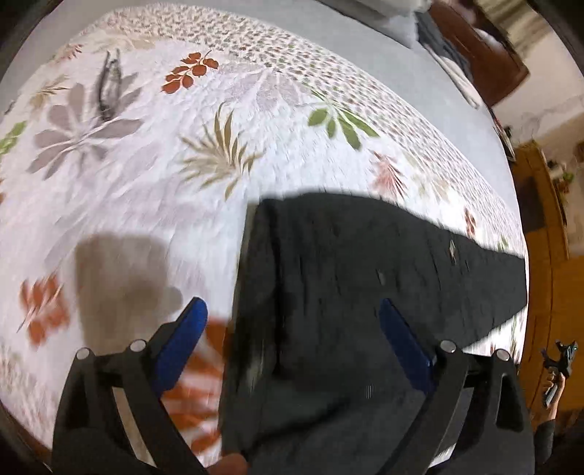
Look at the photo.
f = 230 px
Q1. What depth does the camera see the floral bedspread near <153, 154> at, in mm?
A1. Roughly 188 millimeters from the viewpoint.

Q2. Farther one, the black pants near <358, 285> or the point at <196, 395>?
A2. It would be the black pants near <358, 285>.

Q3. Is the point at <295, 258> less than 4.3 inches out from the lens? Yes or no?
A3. no

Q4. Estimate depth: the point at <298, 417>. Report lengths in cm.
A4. Maybe 17.3 centimeters.

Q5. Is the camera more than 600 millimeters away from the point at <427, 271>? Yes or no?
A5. no

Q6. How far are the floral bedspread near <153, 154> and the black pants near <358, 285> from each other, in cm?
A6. My estimate is 25.9 centimeters.

